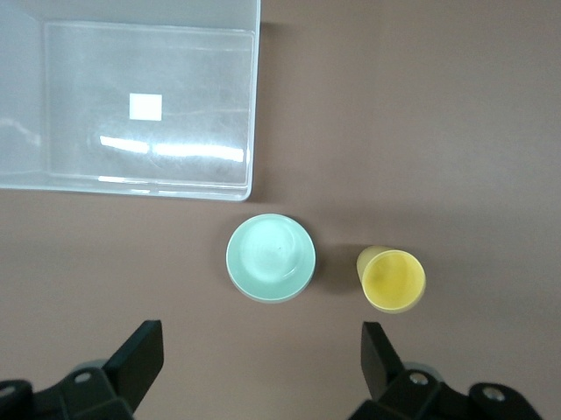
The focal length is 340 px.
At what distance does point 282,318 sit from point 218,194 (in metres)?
0.209

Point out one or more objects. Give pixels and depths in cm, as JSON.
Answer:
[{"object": "cup", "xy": [392, 280], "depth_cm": 48.0}, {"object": "bowl", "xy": [271, 256], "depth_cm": 49.5}, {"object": "box", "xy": [202, 96], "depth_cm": 47.3}]

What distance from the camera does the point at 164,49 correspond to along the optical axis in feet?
1.531

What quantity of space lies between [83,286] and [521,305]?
0.651m

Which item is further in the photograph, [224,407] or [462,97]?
[224,407]

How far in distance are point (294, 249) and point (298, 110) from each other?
7.78 inches

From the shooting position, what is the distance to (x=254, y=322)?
19.86 inches

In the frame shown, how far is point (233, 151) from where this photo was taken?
481 mm

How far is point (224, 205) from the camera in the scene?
1.603 feet

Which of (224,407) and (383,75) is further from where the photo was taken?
(224,407)

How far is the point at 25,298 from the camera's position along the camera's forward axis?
500 millimetres

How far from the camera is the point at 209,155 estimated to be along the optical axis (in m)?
0.482

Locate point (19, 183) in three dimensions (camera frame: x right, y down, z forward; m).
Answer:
(-0.327, -0.038, 0.417)

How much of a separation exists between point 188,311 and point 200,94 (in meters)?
0.313

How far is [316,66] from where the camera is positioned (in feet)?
1.540

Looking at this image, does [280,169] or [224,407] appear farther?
[224,407]

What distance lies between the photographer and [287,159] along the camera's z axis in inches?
18.97

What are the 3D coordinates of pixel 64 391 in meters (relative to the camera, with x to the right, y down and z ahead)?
(-0.064, 0.052, 0.099)
